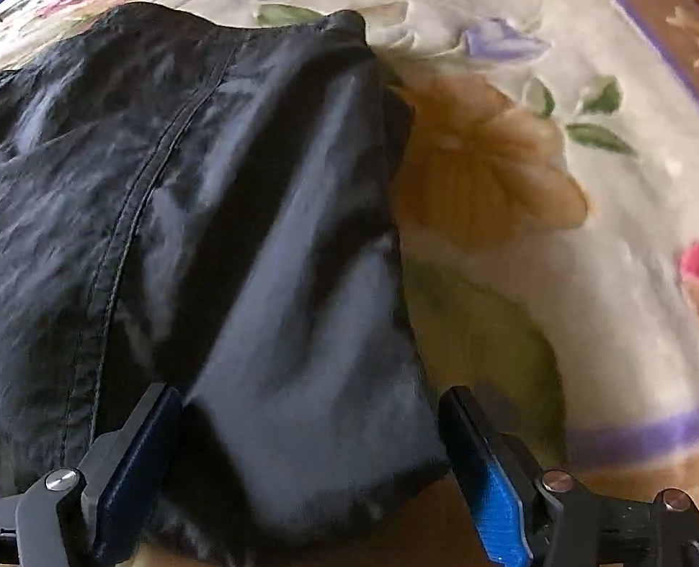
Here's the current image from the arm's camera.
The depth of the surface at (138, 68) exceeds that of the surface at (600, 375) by 2.4 in.
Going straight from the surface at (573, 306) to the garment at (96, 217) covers 7.8 in.
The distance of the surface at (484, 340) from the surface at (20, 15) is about 33.5 in.
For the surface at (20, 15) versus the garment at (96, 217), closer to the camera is the garment at (96, 217).
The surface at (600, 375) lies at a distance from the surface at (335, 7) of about 15.0 in.
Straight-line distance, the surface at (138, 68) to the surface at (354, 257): 7.4 in.
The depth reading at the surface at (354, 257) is 5.3 in.
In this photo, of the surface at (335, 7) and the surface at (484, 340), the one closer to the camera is the surface at (484, 340).
